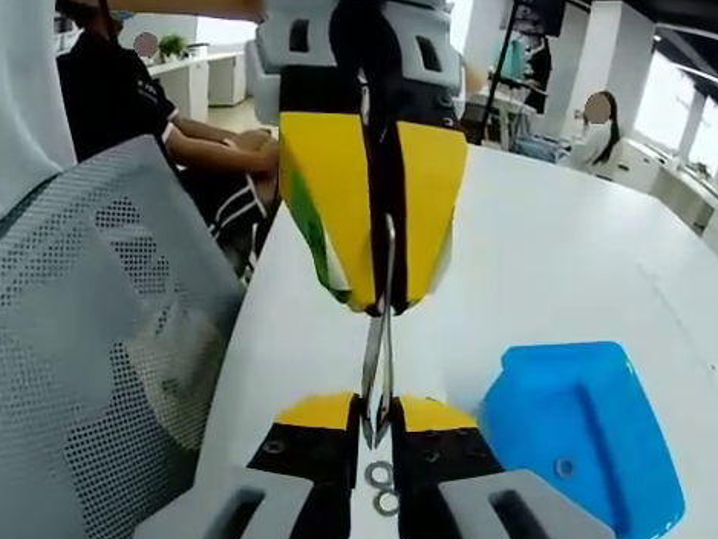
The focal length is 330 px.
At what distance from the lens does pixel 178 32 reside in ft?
10.376

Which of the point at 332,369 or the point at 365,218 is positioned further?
the point at 332,369

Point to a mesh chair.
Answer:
(88, 336)

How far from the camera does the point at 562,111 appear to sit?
3.512 meters

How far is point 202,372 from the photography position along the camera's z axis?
23.9cm

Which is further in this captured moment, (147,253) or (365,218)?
(147,253)

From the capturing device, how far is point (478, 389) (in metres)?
0.228

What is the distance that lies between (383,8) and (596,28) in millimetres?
4903

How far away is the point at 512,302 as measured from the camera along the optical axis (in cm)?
30.7

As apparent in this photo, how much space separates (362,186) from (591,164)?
2.305m

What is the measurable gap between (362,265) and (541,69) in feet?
9.870

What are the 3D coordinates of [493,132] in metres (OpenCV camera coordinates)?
(1.011, -1.031, 2.141)

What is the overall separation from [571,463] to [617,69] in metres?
4.611

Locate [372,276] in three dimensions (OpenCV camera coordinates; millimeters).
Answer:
(3, 1, 69)

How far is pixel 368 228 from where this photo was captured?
0.070 metres

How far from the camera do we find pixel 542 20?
3.970 feet

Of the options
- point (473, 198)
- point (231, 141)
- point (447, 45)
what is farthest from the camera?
point (231, 141)

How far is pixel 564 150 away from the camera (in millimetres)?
1783
